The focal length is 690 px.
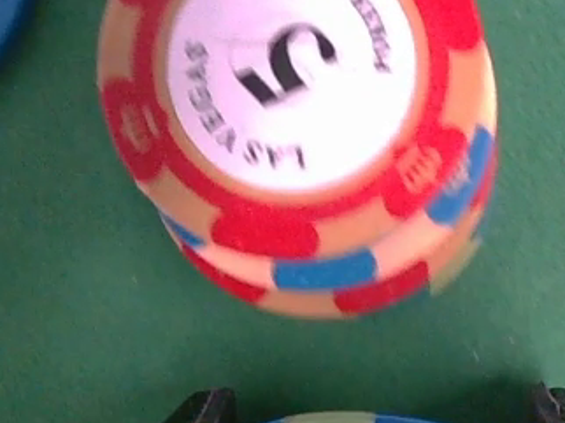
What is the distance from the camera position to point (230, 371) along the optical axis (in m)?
0.101

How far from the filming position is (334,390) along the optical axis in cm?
9.9

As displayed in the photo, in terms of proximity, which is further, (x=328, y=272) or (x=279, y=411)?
(x=279, y=411)

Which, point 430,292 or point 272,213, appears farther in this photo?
point 430,292

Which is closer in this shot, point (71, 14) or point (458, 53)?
point (458, 53)

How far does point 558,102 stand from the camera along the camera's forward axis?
0.092 metres

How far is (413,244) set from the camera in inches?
2.82

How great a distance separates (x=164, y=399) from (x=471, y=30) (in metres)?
0.068

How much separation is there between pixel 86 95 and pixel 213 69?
0.125 feet

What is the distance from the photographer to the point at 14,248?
0.347ft

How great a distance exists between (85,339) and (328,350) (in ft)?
0.116

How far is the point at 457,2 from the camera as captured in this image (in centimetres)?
6.7

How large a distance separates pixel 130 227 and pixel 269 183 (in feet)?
0.125

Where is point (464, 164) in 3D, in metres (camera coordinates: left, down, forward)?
(-0.019, -0.005, 0.069)

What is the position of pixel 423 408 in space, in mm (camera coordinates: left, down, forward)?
(-20, 28, 97)

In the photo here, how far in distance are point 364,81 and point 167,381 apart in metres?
0.056

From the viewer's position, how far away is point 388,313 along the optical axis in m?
0.097

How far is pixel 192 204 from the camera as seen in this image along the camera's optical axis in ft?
0.238

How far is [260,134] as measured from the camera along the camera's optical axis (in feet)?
0.233

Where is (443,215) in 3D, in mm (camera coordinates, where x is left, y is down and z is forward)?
(-17, 0, 71)
